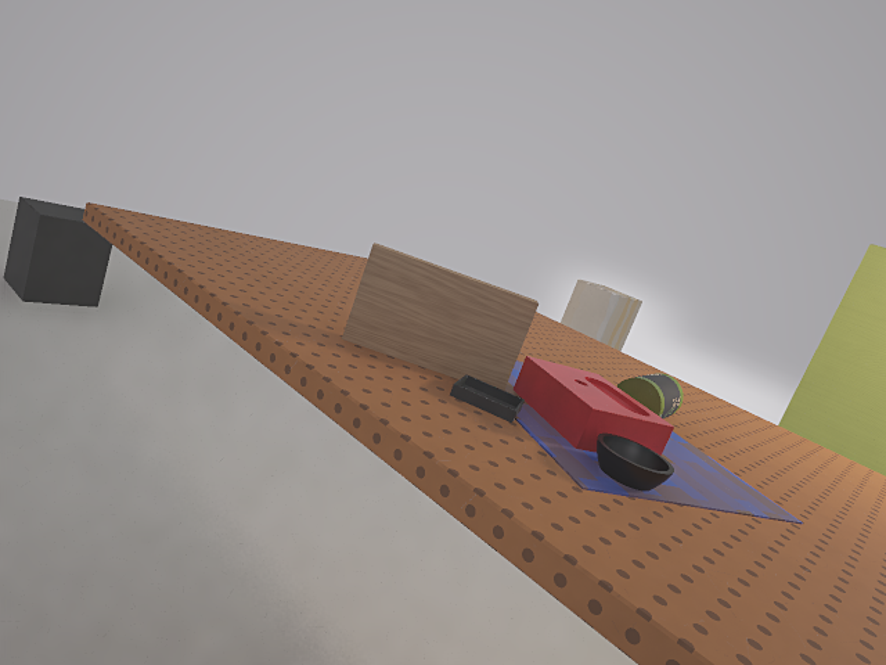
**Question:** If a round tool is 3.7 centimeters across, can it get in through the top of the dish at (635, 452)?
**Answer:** Yes

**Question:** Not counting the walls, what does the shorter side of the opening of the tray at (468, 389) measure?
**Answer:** 4.5 centimeters

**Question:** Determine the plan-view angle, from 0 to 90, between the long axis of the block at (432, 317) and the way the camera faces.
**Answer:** 86°

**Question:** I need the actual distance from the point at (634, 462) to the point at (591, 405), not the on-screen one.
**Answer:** 6.4 centimeters

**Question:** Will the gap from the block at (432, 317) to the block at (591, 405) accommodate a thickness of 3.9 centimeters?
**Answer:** No

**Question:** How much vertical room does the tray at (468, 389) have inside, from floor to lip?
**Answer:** 1.0 centimeters

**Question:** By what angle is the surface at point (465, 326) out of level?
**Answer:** 90°

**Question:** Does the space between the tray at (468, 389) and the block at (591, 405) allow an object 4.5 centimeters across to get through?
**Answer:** No

